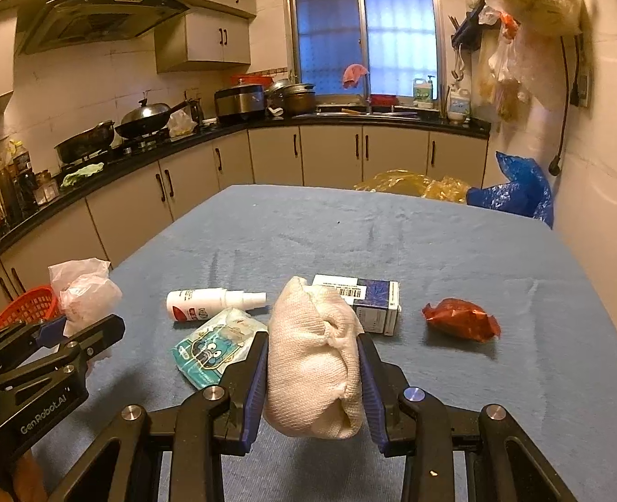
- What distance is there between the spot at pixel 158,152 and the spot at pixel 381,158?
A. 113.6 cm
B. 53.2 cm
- A
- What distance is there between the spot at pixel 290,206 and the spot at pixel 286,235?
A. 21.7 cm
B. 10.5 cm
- B
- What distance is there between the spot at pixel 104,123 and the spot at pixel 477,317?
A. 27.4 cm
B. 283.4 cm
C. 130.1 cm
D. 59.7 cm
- C
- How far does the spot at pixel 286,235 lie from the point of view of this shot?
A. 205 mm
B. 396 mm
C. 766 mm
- B
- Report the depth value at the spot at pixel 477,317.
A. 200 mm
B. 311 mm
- A
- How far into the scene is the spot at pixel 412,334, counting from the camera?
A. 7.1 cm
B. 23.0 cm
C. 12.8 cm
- B
